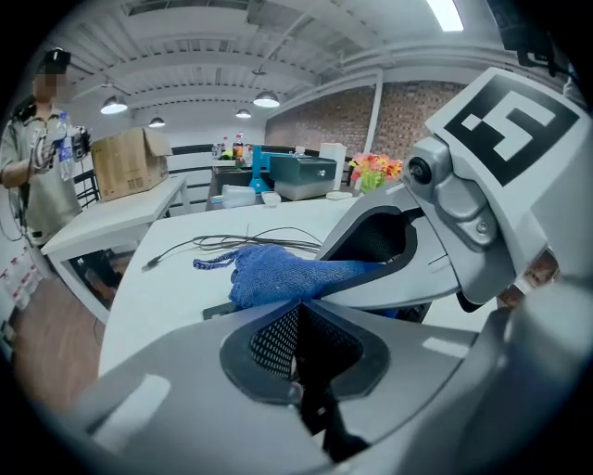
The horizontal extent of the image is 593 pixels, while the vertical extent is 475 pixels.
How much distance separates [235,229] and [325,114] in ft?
11.591

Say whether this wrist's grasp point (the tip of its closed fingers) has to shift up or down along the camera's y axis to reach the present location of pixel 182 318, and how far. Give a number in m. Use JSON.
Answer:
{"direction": "down", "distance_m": 0.037}

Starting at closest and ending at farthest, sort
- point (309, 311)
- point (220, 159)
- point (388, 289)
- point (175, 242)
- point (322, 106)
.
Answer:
point (388, 289) < point (309, 311) < point (175, 242) < point (220, 159) < point (322, 106)

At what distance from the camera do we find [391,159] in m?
1.713

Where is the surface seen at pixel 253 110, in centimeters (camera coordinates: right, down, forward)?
(-163.5, -448.4, 398.2)

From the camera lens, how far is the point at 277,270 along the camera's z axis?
98 mm

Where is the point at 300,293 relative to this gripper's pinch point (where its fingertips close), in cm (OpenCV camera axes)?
(-0.6, -1.1, -1.5)

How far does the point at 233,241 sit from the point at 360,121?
9.411ft

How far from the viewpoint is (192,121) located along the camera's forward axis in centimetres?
292.1

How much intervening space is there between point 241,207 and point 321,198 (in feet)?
0.946

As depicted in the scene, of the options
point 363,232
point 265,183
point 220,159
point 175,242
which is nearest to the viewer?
point 363,232

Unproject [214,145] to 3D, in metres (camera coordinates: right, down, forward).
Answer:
(-0.725, -0.770, 0.984)

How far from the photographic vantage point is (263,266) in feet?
0.329

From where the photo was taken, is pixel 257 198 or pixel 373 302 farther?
pixel 257 198

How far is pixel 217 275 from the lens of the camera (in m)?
0.170

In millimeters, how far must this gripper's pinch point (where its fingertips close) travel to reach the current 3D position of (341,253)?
48

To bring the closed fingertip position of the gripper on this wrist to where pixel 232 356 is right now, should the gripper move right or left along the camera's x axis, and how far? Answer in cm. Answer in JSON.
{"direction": "left", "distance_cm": 3.3}

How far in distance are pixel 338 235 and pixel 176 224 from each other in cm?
33.8

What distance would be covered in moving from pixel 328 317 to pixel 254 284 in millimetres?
54

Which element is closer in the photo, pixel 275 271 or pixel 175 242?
pixel 275 271

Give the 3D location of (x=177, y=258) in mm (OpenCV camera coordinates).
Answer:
(-191, 38, 179)

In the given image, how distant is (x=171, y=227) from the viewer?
0.800 ft

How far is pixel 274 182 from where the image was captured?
0.514 metres

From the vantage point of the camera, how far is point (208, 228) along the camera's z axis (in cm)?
26.0

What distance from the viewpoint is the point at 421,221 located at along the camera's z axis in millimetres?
70

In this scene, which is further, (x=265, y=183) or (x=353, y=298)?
(x=265, y=183)

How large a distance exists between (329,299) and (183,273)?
0.636ft
